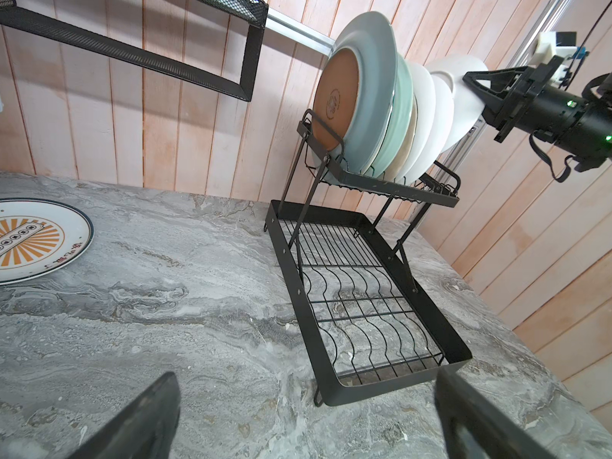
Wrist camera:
(1) how far away is the spot at pixel (48, 250) from the camera in this shot
(Unit: mm)
Solution: 387 millimeters
(2) how far away is the spot at pixel (578, 85) from the camera in this shot
(Unit: mm)
Solution: 647 millimeters
(3) how far away is the spot at pixel (444, 136) from the camera in this shot
(Unit: mm)
Solution: 382 millimeters
(4) how far away is the spot at pixel (533, 37) from the camera in this shot
(Unit: mm)
Solution: 713 millimeters
(5) how far away is the spot at pixel (568, 427) from the camera in this shot
(Unit: mm)
Solution: 479 millimeters
